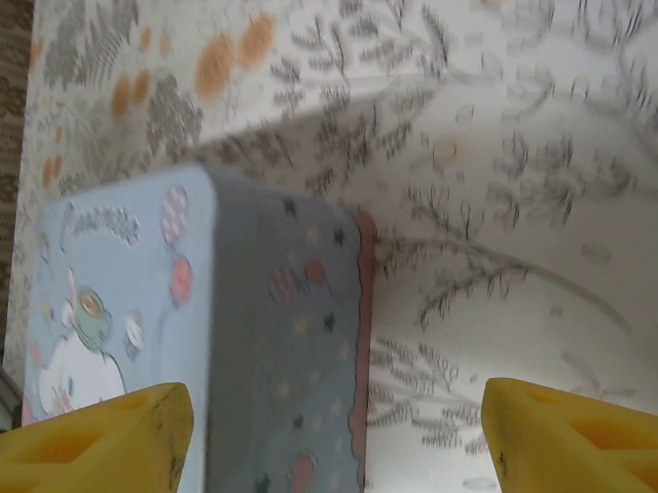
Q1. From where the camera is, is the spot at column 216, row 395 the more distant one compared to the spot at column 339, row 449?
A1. No

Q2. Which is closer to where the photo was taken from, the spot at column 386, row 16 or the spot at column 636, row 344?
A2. spot at column 636, row 344

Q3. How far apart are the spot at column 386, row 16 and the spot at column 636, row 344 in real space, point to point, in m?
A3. 0.146

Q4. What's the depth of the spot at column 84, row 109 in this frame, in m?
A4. 0.406

